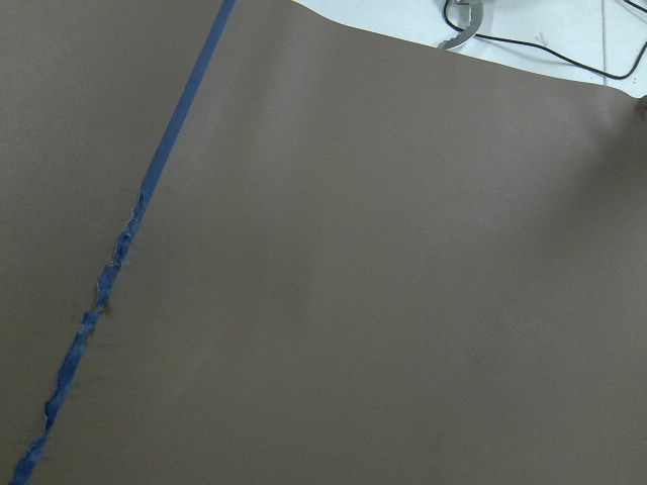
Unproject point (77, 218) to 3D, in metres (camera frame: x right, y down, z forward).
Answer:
(-0.165, -0.018, 0.314)

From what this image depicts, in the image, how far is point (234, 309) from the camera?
0.302 meters

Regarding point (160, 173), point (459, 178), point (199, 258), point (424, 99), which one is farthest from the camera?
point (424, 99)

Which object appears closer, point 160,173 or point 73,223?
point 73,223

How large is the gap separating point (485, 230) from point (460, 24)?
33.8cm

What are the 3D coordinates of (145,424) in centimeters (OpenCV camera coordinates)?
(-10.3, 10.4, 27.1)

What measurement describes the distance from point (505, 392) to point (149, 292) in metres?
0.236

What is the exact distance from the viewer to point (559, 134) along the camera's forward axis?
0.382 metres

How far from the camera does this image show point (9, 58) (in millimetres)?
358

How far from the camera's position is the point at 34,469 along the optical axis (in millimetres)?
256

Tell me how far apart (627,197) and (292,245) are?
0.867 ft

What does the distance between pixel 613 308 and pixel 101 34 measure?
43.9 centimetres

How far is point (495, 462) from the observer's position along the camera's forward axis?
0.924ft

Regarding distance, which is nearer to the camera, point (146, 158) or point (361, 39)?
point (146, 158)

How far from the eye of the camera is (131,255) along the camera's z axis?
1.013 feet

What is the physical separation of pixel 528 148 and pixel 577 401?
19.2 cm

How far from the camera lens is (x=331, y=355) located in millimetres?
297

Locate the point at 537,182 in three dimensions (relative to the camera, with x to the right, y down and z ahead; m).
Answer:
(0.165, -0.049, 0.363)

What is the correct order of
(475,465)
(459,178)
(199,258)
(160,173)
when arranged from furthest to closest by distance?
(459,178) > (160,173) > (199,258) > (475,465)

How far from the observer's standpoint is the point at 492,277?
0.329 metres

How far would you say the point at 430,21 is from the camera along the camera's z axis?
1.840 ft

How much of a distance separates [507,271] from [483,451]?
0.121 meters

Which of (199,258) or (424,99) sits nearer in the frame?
(199,258)
